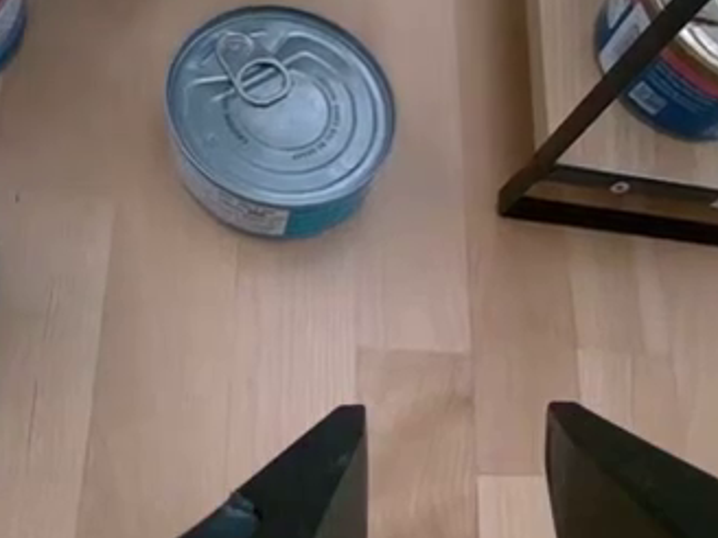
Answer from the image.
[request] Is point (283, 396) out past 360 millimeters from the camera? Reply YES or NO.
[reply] NO
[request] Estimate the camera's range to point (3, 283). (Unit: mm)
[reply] Depth: 257 millimeters.
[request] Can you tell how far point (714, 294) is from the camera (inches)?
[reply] Close to 12.6 inches.
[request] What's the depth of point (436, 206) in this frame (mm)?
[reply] Looks like 306 millimeters.
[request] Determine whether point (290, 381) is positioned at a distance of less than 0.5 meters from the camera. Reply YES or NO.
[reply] YES
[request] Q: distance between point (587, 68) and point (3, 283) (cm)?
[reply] roughly 23.7 centimeters
